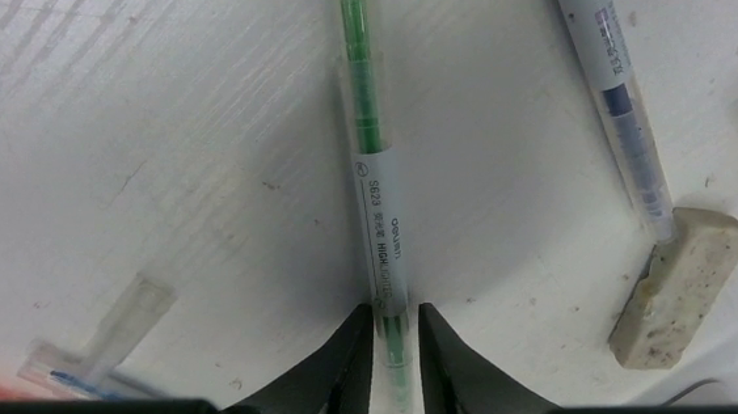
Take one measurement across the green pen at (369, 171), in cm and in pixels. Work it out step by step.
True size: about 1.0 cm
Edges: (353, 174), (396, 168)
Apparent size = sqrt((396 - 353)^2 + (174 - 168)^2) = 43 px
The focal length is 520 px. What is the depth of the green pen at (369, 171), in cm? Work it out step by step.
Distance = focal length * true size / apparent size = 520 * 1.0 / 43 = 12.1 cm
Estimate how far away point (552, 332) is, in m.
0.167
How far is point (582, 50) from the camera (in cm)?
11.5
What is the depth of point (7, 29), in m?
0.099
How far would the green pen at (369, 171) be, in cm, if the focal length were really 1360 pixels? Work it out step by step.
Distance = focal length * true size / apparent size = 1360 * 1.0 / 43 = 31.6 cm
